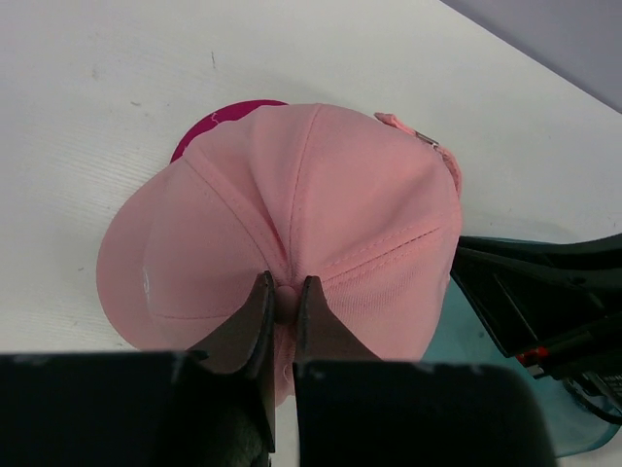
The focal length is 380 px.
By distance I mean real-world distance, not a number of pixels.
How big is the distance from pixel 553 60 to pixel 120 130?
1.866 ft

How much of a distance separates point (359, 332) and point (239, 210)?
69mm

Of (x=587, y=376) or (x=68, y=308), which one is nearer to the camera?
(x=587, y=376)

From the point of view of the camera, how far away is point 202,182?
0.548 ft

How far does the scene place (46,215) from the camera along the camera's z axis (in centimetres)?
33.0

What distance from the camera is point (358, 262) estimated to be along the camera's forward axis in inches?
5.98

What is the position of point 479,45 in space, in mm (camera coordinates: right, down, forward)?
(224, -252, 496)

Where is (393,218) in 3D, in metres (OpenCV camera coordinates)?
(0.037, -0.008, 0.166)

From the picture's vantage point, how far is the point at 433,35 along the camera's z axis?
47.0 centimetres

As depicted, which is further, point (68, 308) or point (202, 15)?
point (202, 15)

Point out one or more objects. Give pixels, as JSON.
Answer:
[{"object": "magenta hat", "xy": [225, 121]}]

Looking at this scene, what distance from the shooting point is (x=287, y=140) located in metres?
0.172

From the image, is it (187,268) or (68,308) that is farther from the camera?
(68,308)

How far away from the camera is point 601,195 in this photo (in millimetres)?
591

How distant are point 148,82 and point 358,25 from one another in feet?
0.788

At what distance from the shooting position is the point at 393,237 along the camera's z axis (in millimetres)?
161

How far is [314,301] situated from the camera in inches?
4.41

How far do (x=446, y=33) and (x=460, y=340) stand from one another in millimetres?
391
